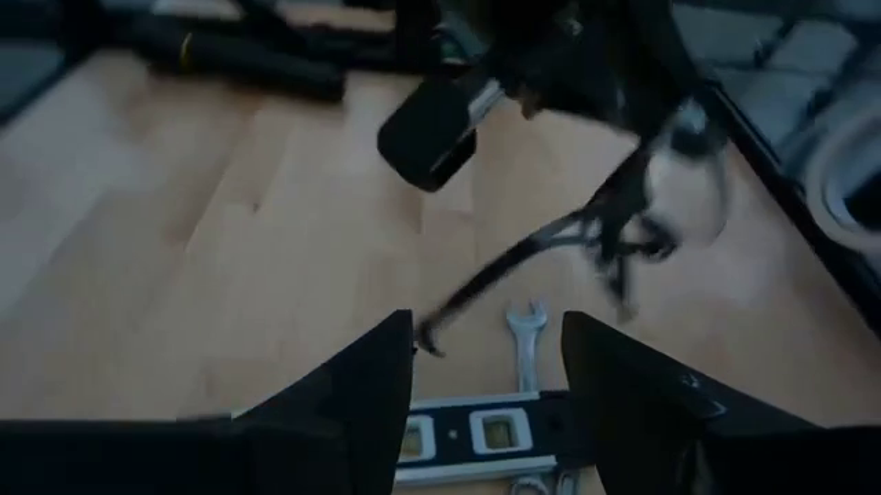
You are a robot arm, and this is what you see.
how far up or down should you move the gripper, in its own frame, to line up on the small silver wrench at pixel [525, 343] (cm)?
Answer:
Down 10.7cm.
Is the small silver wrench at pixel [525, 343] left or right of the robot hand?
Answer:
Right.
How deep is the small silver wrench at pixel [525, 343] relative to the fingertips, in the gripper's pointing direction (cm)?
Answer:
16.0cm.
